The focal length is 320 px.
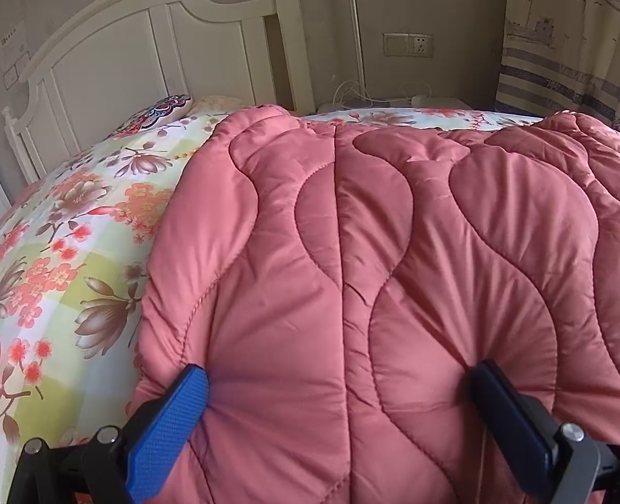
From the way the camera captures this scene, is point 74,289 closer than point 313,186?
No

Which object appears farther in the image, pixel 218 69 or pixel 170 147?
pixel 218 69

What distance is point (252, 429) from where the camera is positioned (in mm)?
92

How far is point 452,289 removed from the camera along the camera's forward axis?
0.350 ft

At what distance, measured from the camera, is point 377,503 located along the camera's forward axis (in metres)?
0.07

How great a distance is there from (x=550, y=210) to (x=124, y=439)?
177 millimetres

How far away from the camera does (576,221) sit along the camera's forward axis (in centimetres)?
10.5

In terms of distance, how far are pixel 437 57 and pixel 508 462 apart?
1132 millimetres

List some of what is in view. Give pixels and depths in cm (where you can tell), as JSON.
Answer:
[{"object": "patterned pillow", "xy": [161, 110], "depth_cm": 76.1}, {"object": "curtain", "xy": [582, 29]}, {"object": "floral bed sheet", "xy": [34, 277]}, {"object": "white headboard", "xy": [135, 56], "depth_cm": 83.8}, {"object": "pink quilted padded garment", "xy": [392, 277], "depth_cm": 11.6}]

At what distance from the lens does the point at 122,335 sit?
0.17 meters

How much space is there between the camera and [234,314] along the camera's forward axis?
0.379ft

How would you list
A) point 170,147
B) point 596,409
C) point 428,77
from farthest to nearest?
point 428,77 → point 170,147 → point 596,409

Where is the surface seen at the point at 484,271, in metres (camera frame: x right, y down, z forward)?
(0.066, 0.007, 0.108)

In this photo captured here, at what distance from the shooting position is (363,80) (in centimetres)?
92.7

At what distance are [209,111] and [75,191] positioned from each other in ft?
2.24

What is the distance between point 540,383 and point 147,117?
94.7cm

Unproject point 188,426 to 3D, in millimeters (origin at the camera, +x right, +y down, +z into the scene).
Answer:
(-42, 57, 89)

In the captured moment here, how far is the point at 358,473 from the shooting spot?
7.7 centimetres
